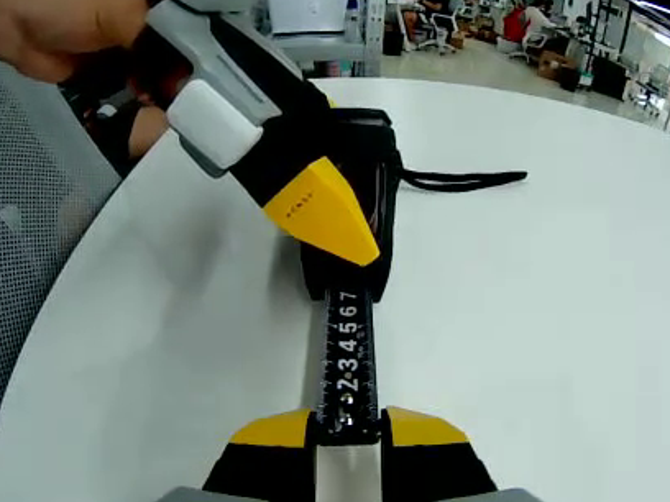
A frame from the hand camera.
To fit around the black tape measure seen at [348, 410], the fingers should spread 1.9 cm.
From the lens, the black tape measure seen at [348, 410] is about 11.3 cm away.
